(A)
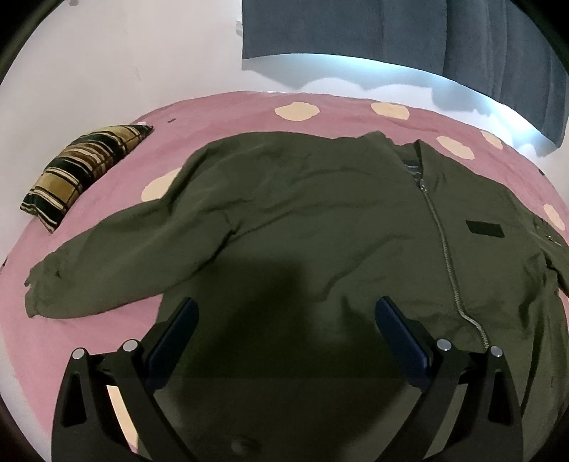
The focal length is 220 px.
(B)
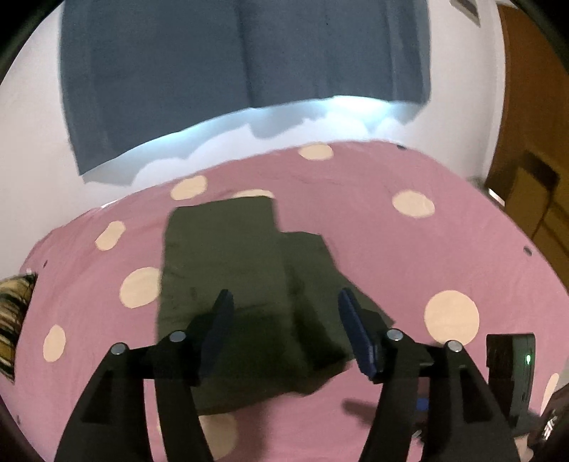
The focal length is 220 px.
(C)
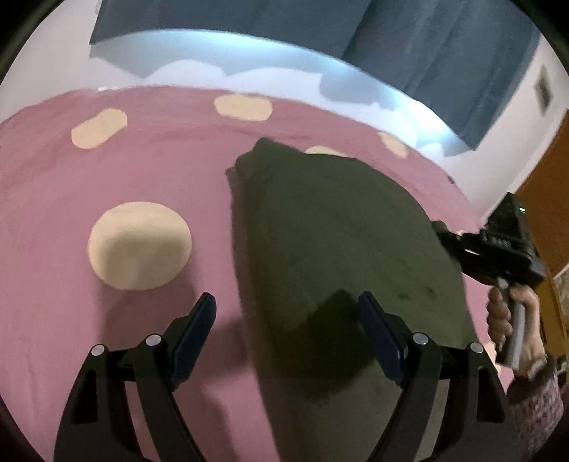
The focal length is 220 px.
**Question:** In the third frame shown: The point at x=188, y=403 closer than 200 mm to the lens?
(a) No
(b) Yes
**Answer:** b

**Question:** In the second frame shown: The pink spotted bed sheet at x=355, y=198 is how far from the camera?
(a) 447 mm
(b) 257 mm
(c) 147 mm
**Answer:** a

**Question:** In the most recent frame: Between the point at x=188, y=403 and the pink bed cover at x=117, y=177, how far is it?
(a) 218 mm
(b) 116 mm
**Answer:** a

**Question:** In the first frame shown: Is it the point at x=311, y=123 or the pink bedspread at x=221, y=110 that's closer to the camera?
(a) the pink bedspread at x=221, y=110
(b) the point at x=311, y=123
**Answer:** b

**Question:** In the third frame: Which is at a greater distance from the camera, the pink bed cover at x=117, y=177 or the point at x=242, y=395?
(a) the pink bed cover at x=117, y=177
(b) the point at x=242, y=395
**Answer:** a

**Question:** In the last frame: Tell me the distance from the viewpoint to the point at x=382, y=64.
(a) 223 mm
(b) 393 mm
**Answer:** b

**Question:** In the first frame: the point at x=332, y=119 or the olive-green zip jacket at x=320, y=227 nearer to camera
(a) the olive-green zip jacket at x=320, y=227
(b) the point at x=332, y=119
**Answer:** a

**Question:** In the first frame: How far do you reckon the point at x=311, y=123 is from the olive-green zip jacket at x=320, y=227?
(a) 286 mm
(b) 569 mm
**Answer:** a

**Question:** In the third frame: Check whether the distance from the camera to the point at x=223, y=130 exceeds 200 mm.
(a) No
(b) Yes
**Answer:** b

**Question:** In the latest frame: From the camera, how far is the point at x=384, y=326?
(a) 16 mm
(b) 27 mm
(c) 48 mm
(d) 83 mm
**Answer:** d

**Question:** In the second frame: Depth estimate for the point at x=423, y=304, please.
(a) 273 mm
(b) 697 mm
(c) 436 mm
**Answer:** a

